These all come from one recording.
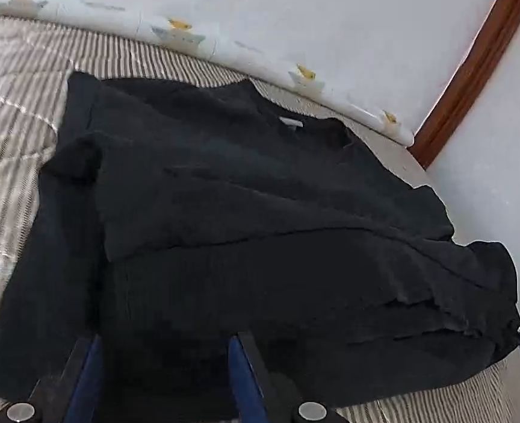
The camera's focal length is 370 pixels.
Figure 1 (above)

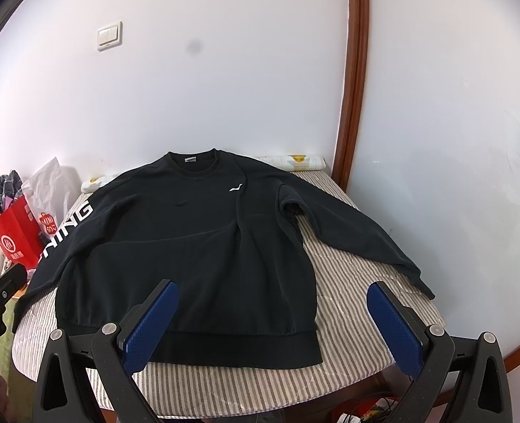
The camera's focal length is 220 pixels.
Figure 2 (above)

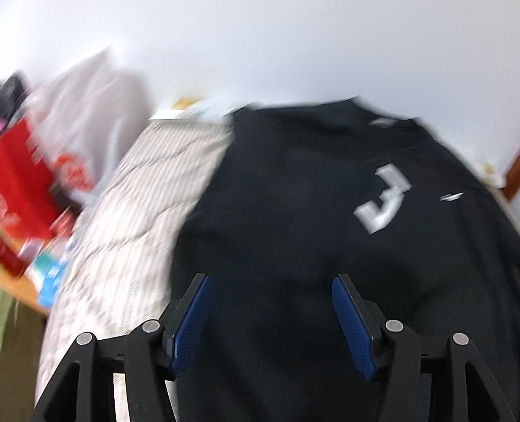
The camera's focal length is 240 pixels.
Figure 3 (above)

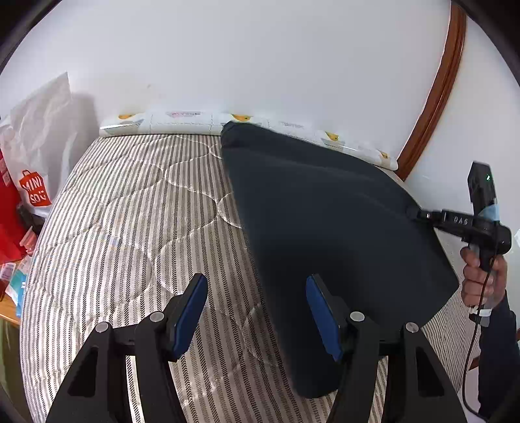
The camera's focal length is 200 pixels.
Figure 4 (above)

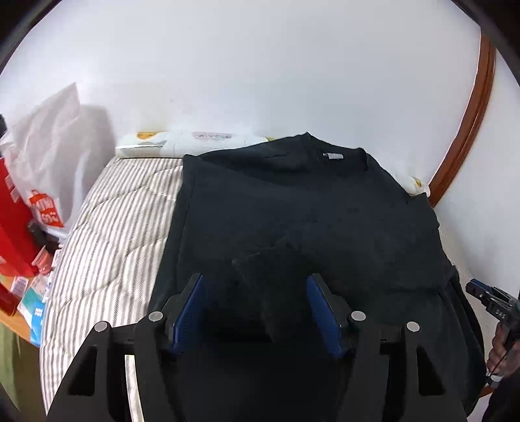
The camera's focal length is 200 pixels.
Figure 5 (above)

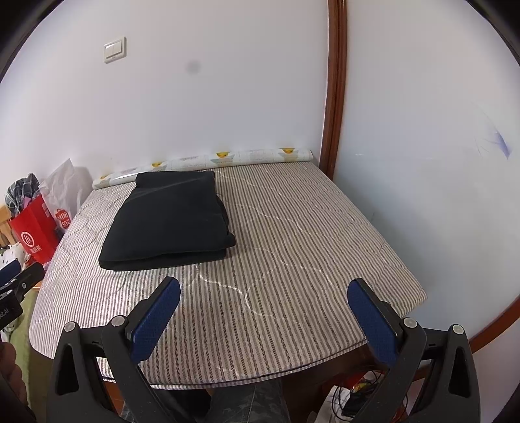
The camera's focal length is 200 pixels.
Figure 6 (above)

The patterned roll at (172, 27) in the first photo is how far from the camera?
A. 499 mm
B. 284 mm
A
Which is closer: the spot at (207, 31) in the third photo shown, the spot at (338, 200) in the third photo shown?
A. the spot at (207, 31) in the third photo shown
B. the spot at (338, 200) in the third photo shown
B
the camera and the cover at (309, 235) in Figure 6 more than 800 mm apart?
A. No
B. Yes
A
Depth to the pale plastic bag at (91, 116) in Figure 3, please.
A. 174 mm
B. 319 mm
B
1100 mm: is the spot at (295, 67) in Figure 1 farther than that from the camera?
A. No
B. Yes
A
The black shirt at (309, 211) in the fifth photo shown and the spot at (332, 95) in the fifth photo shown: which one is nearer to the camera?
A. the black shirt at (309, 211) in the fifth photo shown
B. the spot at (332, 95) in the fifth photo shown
A
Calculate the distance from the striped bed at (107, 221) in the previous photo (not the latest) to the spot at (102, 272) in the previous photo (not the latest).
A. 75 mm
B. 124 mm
A
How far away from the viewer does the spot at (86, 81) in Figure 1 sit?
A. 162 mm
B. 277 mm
B
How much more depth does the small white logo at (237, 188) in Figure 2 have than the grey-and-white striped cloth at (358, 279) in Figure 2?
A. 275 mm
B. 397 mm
A
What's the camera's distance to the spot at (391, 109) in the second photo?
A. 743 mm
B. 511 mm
B
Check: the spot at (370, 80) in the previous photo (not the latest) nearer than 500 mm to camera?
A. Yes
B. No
A
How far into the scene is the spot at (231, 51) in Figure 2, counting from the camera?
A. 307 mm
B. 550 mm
B
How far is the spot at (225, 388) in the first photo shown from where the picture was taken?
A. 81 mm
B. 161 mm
B
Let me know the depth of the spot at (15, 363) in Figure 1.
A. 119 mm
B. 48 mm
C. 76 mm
A
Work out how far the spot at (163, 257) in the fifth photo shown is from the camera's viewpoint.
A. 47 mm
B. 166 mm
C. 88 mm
B
